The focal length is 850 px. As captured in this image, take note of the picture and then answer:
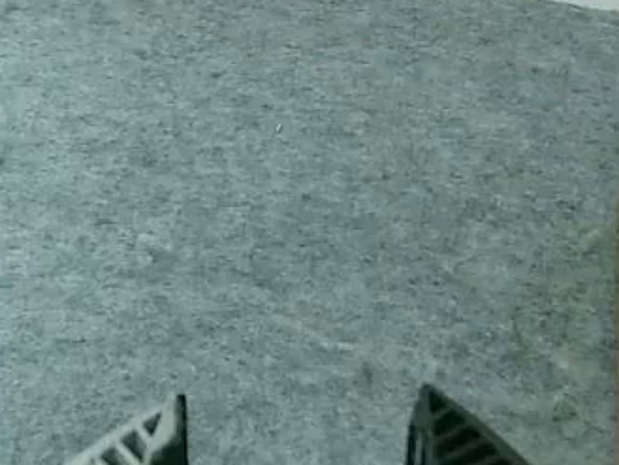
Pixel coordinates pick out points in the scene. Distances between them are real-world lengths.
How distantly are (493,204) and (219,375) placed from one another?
0.363 ft

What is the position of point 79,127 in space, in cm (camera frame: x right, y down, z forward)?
(-8.1, -3.7, 29.9)

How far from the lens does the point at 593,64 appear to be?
1.105ft

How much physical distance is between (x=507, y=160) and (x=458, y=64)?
5.5 cm

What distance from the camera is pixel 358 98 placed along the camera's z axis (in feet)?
1.043

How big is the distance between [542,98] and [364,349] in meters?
0.135

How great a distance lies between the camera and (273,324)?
246 millimetres

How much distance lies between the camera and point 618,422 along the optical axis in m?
0.230

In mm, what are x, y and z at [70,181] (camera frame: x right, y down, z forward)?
(-80, -17, 281)

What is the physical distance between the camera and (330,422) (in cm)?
22.6

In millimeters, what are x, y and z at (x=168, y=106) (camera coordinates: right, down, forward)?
(-51, -46, 310)

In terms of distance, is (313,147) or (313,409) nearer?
(313,409)

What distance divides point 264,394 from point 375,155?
103mm

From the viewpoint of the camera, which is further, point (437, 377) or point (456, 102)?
point (456, 102)

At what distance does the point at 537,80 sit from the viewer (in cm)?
32.9

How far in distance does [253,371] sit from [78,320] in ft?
0.176

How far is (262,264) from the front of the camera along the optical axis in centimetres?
26.1

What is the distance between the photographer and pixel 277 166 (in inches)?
11.45

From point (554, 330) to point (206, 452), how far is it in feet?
0.353

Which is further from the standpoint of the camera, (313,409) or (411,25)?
(411,25)

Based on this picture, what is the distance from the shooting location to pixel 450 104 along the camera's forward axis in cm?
31.8
